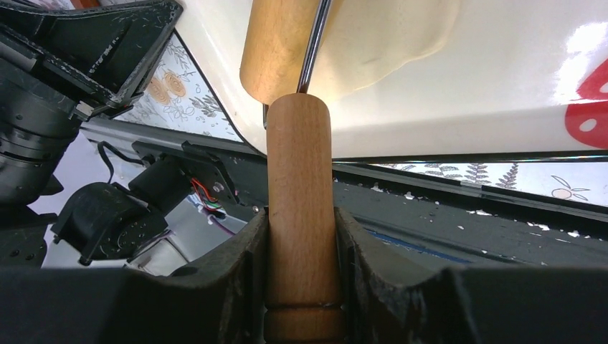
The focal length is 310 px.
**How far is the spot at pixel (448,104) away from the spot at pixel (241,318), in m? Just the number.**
0.155

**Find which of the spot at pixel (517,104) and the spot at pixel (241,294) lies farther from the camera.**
spot at pixel (517,104)

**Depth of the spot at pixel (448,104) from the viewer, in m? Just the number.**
0.173

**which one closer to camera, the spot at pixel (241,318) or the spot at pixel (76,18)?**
spot at pixel (241,318)

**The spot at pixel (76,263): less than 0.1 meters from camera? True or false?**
False.

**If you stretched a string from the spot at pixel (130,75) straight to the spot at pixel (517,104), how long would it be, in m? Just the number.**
0.241

